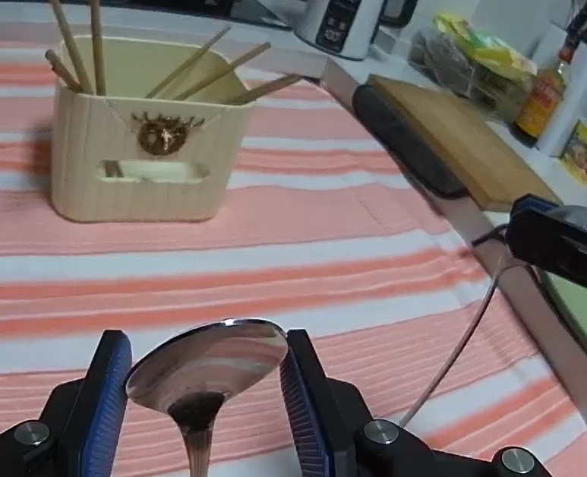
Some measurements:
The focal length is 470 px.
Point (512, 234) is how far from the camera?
about 15.7 centimeters
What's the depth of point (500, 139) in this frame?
about 72.0 centimeters
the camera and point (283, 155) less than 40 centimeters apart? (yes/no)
no
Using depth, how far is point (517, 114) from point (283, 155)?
about 57.3 centimeters
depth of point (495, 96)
about 87.3 centimeters
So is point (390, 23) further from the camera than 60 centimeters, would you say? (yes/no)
yes
